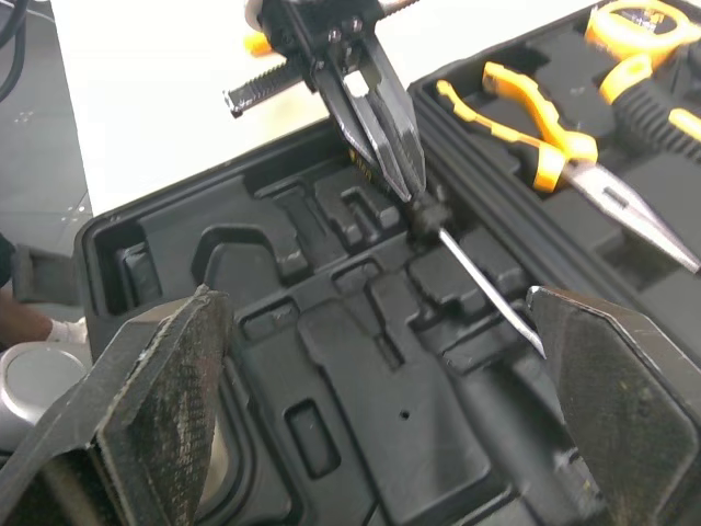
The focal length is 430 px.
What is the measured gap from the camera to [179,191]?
0.751 ft

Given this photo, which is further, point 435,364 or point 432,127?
point 432,127

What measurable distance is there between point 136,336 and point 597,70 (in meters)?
0.277

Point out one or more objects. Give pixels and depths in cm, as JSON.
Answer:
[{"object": "shaft", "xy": [486, 287], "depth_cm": 18.5}]

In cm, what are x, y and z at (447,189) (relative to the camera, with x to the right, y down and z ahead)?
(4.8, -3.8, 21.4)

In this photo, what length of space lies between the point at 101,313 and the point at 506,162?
0.204 metres

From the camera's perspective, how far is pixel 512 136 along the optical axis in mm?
221

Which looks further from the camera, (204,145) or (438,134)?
(204,145)

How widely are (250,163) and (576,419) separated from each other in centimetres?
20.1

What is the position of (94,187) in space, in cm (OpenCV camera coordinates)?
(-17.4, -5.3, 28.9)

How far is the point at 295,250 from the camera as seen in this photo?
20.9 centimetres

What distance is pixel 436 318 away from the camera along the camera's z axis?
0.605 ft

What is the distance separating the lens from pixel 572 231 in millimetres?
194

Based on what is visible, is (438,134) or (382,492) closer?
(382,492)

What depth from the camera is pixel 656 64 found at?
0.803 feet

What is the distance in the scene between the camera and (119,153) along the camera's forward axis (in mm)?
308

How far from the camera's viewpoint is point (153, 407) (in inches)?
2.37

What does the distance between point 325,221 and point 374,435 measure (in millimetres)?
112
